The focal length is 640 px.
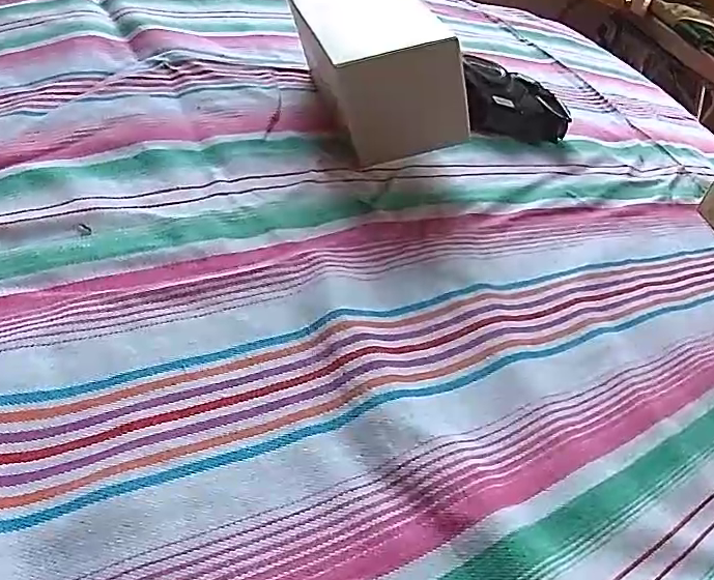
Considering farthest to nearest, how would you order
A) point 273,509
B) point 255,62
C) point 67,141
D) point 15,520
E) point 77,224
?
1. point 255,62
2. point 67,141
3. point 77,224
4. point 273,509
5. point 15,520

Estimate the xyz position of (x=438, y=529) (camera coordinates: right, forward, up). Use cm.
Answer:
(2.0, 14.1, -5.5)

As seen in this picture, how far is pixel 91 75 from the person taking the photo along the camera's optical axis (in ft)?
0.855

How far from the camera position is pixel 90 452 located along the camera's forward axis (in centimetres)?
12.8

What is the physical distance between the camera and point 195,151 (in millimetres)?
234

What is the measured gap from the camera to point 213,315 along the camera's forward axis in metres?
0.172

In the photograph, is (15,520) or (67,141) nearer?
(15,520)

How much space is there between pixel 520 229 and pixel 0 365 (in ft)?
0.670

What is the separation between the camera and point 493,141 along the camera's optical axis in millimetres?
327

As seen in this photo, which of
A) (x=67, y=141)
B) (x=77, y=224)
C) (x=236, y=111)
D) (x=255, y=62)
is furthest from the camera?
(x=255, y=62)

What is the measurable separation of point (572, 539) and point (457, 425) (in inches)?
1.72

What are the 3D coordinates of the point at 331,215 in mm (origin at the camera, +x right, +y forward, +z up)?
(-9, 225, 26)

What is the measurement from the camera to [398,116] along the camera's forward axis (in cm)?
24.5

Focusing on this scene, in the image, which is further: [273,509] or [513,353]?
[513,353]

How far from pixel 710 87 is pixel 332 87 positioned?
1.827m

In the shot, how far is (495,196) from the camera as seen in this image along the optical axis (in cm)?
27.8

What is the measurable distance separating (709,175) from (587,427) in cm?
36.4

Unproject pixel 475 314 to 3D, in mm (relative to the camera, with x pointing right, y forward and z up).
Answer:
(39, 208, -7)

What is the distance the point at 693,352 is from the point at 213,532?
0.213 m

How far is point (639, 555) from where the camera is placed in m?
0.154

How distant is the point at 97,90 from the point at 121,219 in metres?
0.092

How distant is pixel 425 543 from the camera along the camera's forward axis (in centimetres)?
13.7

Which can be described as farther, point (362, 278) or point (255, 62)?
point (255, 62)
